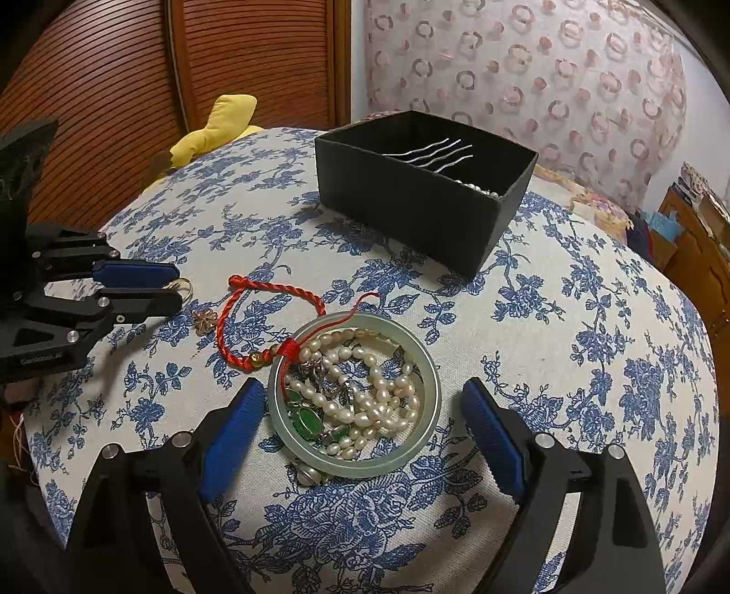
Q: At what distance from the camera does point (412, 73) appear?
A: 146.0 cm from the camera.
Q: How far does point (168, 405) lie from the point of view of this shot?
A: It's roughly 11.0 cm from the lens.
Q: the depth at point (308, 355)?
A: Estimated at 11.8 cm.
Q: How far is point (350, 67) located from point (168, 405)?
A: Roughly 226.0 cm in a straight line.
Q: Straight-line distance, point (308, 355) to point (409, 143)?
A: 22.5 cm or so.
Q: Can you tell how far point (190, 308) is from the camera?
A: Looks like 14.6 cm.
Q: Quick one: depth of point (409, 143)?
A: About 23.6 cm from the camera.
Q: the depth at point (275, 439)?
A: The depth is 10.5 cm.
